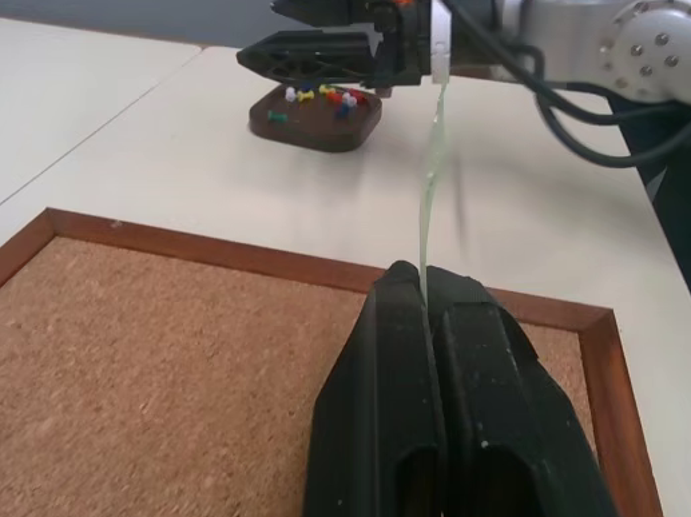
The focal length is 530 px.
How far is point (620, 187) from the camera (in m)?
0.359
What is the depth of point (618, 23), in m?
0.240
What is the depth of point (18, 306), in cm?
22.5
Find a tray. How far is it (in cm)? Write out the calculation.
Location: (317, 115)
Edge pixels: (252, 106), (375, 126)
Size in pixels = sqrt((375 - 252)^2 + (126 - 106)^2) = 125 px
Real size ≈ 9.6 cm
Distance from the camera = focal length * real size / size in pixels = 530 * 9.6 / 125 = 40.7 cm
